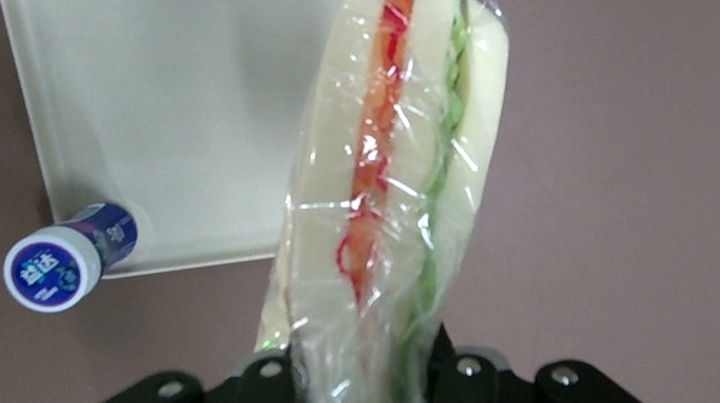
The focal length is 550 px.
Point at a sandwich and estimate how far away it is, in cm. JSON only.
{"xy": [395, 175], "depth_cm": 12.9}
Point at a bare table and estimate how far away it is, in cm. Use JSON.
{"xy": [664, 73], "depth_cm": 44.9}
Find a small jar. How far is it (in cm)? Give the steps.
Position in the image: (56, 266)
Opposite edges: (56, 224), (89, 291)
Span in pixels = √((89 − 56)² + (291 − 224)²) = 75 px
True span ≈ 5.0 cm
Depth = focal length × true span / span in pixels = 550 × 5.0 / 75 = 36.7 cm
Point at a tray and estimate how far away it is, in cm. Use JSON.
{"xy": [165, 2], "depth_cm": 41.7}
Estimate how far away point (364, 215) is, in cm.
12.6
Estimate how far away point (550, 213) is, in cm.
46.3
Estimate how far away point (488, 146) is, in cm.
14.1
